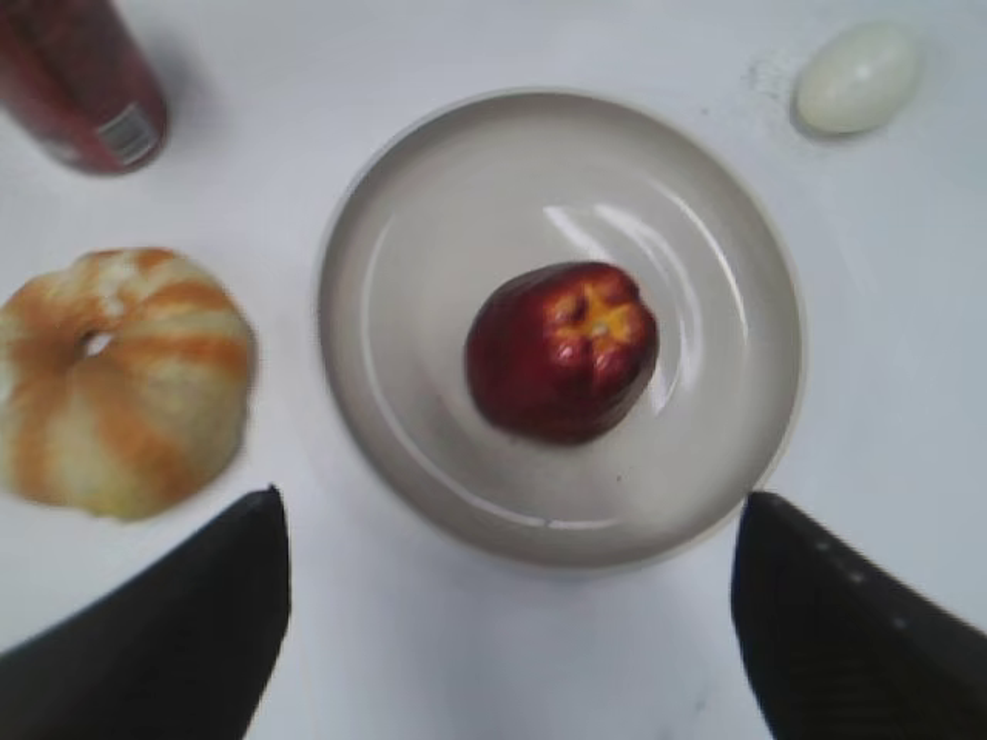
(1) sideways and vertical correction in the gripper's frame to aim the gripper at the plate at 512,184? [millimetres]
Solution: Move 3 mm to the right and 23 mm up.
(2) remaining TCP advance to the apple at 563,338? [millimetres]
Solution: Approximately 151 mm.
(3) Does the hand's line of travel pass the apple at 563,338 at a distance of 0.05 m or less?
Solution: Yes
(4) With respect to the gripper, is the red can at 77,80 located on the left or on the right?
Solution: left
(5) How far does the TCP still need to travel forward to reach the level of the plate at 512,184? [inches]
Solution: About 9.4 in, forward only.
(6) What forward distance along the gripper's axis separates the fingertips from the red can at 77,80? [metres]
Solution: The red can at 77,80: 0.187 m.
